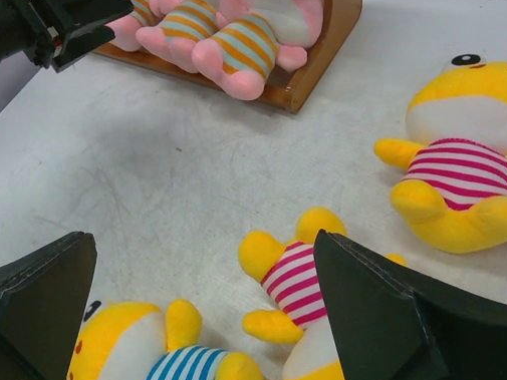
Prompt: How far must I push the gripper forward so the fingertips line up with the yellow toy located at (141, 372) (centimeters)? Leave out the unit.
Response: 0.7

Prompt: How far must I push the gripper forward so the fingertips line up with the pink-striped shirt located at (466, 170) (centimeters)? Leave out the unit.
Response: 12.9

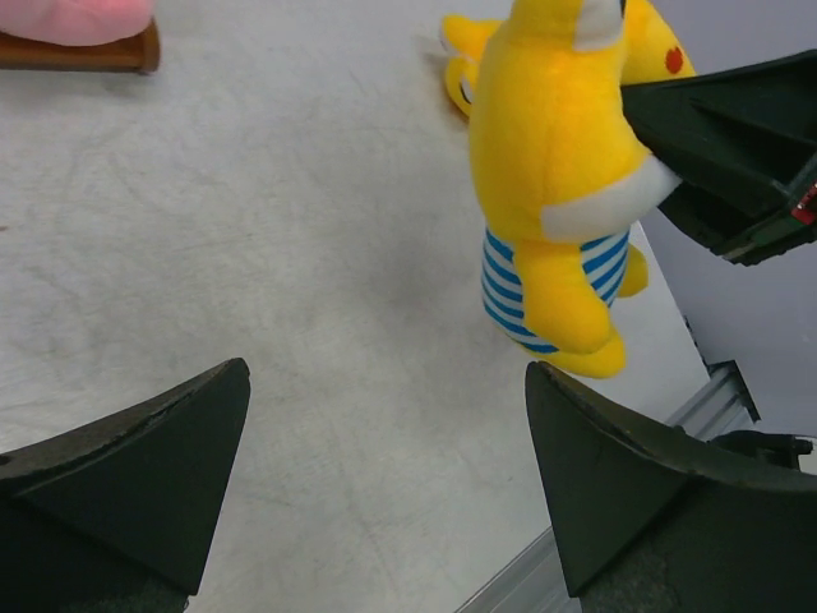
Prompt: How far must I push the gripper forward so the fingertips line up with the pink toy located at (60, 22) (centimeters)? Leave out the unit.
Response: 21.3

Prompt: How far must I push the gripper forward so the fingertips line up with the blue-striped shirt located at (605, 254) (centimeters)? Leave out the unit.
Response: 7.9

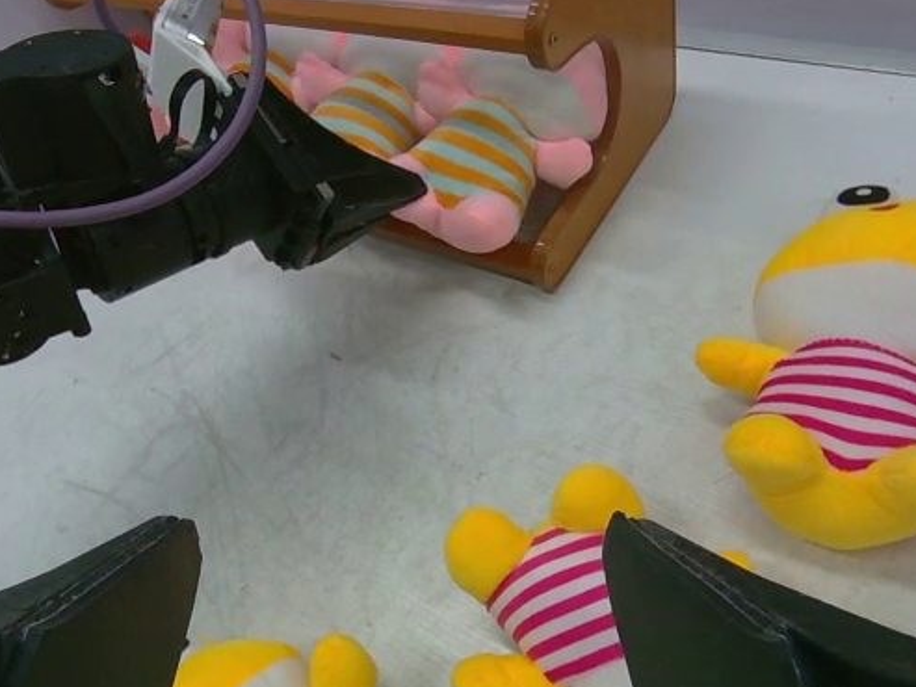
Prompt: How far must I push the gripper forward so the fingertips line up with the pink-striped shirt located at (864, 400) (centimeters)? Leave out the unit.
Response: 13.2

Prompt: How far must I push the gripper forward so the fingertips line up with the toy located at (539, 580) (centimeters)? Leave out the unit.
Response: 7.6

